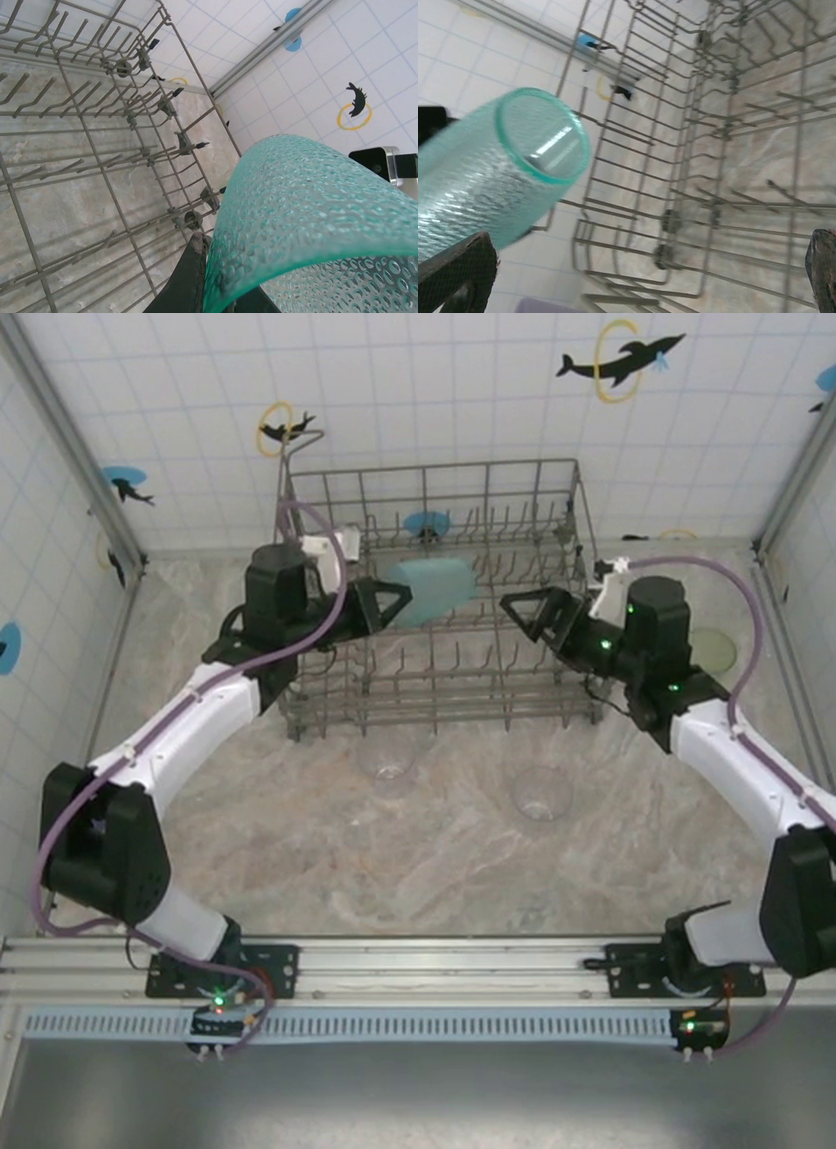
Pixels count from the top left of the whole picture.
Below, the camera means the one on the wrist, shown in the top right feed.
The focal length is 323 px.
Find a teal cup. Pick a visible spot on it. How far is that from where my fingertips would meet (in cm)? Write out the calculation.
Where the fingertips would meet: pixel (650, 247), depth ≈ 9.5 cm
Teal cup: pixel (485, 166), depth ≈ 13.7 cm
Forward = object depth − fingertip depth = 13.7 − 9.5 = 4.2 cm
Right of the fingertips ≈ -6.9 cm
Down from the fingertips ≈ -1.9 cm
Straight-line distance = √(forward² + right² + down²) = √(4.2² + (-6.9)² + (-1.9)²) = 8.3 cm
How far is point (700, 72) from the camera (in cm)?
59.6
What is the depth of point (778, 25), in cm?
47.1
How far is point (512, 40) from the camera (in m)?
0.772
